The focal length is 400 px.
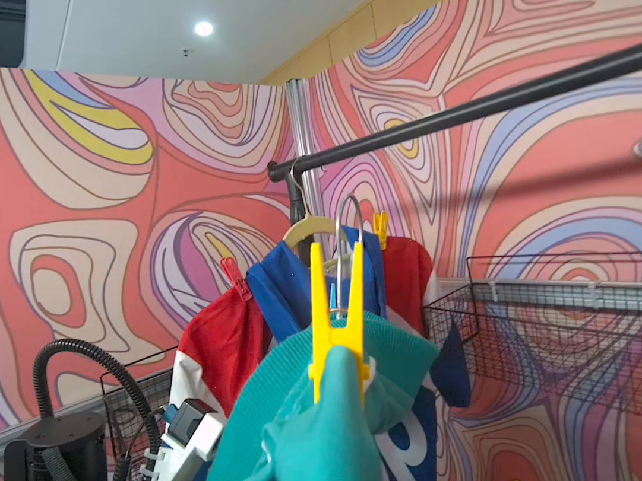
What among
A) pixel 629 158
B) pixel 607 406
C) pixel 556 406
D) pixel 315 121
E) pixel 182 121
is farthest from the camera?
pixel 315 121

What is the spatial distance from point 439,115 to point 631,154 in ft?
1.071

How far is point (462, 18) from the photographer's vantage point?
2.278 ft

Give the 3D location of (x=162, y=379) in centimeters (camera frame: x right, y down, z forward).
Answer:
(-30.6, 24.9, 77.8)

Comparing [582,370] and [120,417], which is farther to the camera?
[120,417]

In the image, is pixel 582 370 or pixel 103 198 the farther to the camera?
pixel 103 198

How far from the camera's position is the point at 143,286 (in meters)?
0.786

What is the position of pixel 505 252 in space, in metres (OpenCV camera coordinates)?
(0.323, 0.020, 0.691)

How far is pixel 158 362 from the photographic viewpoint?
796mm

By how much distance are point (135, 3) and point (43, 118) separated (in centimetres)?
199.1

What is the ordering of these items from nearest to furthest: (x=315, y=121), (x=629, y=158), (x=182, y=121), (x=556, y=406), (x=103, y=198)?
(x=629, y=158)
(x=556, y=406)
(x=103, y=198)
(x=182, y=121)
(x=315, y=121)

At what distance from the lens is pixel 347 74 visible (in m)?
0.913

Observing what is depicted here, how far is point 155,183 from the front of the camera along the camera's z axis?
808 mm

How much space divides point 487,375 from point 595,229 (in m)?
0.321

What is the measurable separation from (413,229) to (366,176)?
164 mm

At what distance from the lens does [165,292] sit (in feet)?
2.670

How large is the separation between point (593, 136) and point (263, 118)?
682 millimetres

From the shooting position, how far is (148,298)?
79.3 cm

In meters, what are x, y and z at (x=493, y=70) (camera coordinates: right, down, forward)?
(0.292, -0.268, 0.666)

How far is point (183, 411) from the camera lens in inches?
14.38

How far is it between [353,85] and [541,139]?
432 millimetres

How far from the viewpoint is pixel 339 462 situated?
76 mm

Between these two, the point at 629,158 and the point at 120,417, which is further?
the point at 120,417
